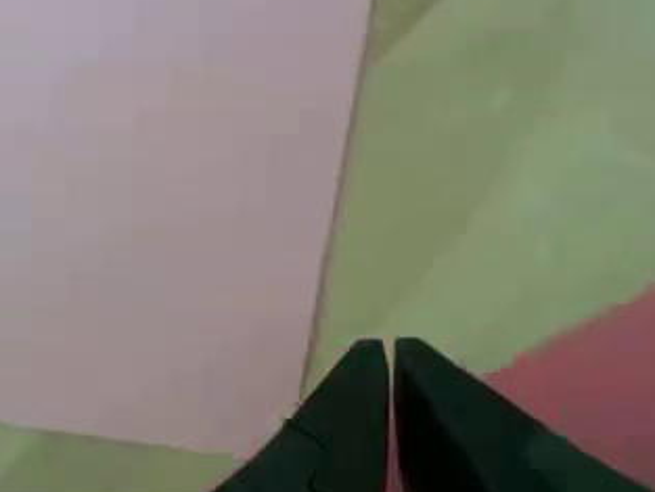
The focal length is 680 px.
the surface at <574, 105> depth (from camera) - 134 mm.
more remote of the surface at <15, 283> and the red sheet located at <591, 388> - The surface at <15, 283>.
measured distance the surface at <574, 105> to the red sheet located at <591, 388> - 56 mm.
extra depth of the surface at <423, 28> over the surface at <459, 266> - 28 mm.
